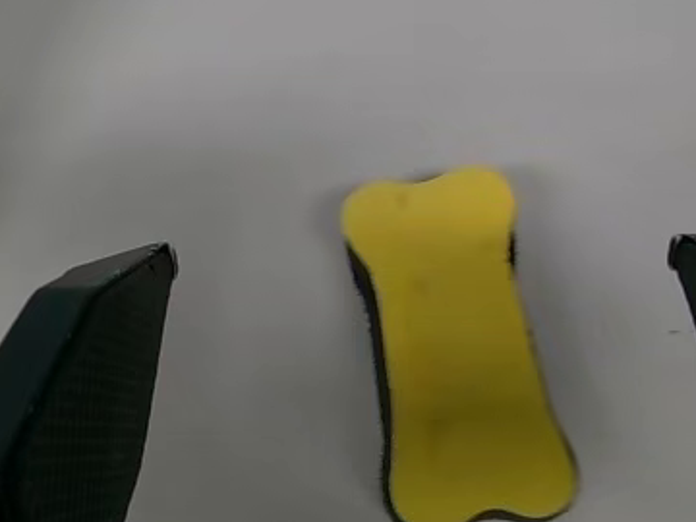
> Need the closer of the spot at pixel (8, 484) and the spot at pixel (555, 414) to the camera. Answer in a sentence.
The spot at pixel (8, 484) is closest.
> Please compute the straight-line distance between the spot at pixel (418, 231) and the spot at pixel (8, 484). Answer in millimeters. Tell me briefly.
About 107mm.
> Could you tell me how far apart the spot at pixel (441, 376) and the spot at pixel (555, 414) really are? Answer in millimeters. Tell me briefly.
Best guess: 27mm.
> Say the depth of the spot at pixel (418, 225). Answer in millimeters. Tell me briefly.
Estimated at 156mm.
